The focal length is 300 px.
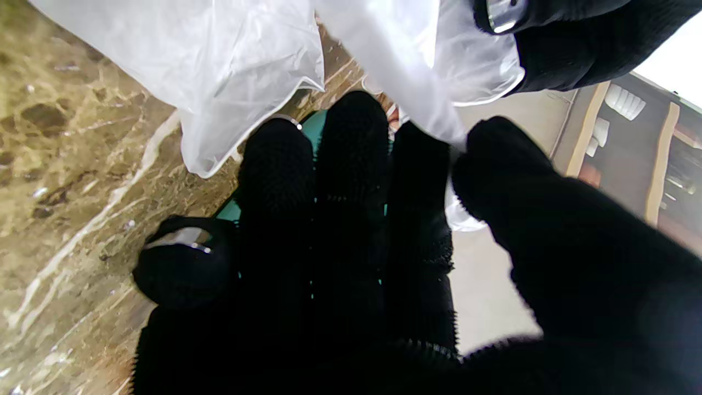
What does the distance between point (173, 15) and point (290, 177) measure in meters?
0.083

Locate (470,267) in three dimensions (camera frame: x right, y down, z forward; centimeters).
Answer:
(27.2, 14.9, 62.7)

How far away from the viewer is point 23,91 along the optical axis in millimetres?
83

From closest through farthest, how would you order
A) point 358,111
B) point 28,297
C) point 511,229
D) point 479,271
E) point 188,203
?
1. point 511,229
2. point 358,111
3. point 28,297
4. point 188,203
5. point 479,271

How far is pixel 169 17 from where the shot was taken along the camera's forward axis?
4.21 inches

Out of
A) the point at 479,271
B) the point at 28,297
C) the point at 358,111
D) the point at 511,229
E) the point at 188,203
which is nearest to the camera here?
the point at 511,229

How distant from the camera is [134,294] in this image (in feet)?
0.648

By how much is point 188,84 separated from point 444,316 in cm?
13.6

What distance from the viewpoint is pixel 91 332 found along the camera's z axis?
0.179 metres

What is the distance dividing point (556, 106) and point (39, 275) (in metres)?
1.046

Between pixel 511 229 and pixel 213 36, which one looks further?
pixel 213 36

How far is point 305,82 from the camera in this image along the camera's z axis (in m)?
0.184

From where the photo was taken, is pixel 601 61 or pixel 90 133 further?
pixel 601 61

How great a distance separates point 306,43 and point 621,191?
3.008 ft

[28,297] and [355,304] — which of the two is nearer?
[355,304]

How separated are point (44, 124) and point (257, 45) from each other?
0.319ft

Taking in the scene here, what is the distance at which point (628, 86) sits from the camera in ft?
2.941

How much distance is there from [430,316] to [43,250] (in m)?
0.149

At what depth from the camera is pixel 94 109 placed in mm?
104

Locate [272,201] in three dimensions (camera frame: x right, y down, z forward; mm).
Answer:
(-18, 1, 77)

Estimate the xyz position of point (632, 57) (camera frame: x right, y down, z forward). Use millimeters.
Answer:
(128, -61, 129)

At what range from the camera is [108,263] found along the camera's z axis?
6.13 inches

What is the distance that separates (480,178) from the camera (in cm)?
7.6
